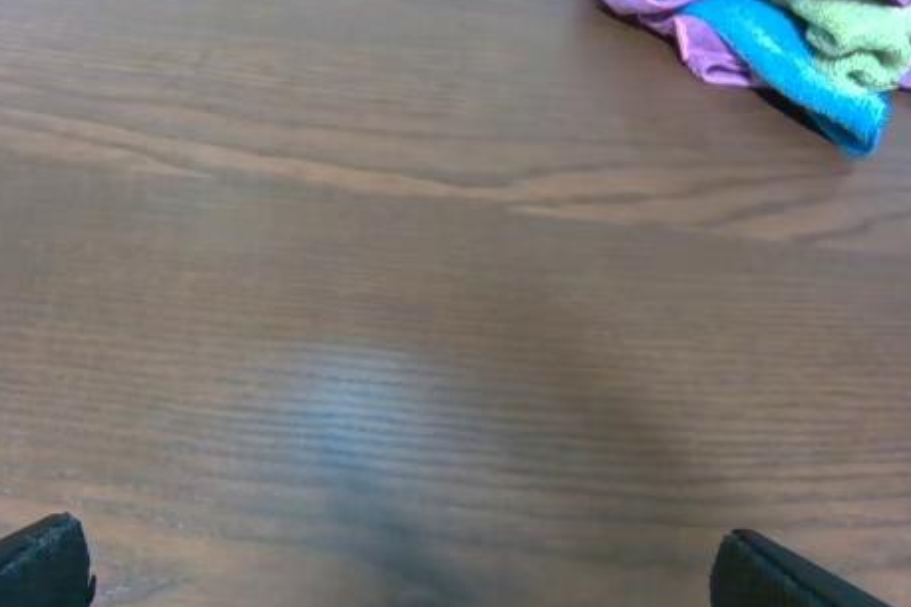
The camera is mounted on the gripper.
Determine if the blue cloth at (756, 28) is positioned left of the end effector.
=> no
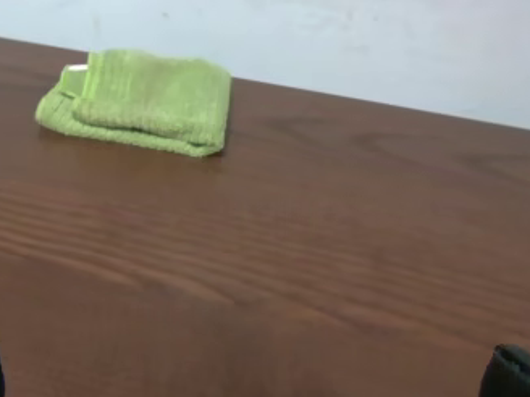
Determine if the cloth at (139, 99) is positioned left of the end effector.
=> yes
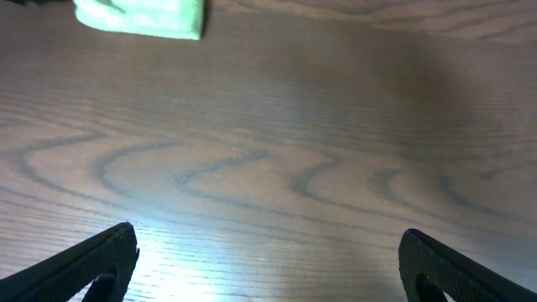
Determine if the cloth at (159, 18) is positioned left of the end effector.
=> yes
